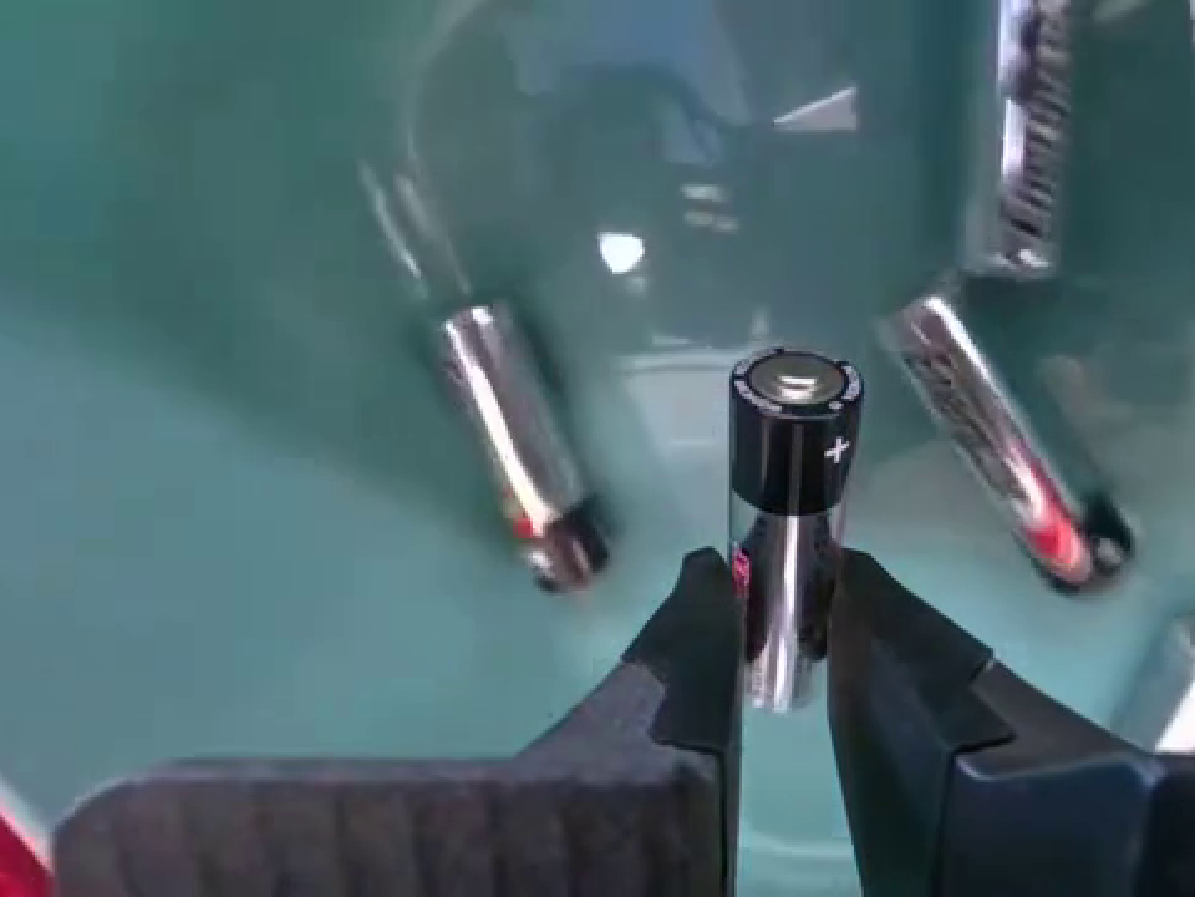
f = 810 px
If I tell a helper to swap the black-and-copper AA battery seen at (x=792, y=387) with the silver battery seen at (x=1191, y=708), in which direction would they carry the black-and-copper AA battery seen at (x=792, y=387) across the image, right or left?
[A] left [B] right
B
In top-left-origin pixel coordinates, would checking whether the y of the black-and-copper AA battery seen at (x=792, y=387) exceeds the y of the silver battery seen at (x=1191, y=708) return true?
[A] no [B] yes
A
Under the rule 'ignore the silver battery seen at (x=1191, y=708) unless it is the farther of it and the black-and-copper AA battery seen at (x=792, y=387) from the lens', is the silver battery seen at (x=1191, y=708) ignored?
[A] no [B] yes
A
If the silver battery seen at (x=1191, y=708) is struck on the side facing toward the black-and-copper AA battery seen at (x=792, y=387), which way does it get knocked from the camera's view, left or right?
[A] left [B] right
B
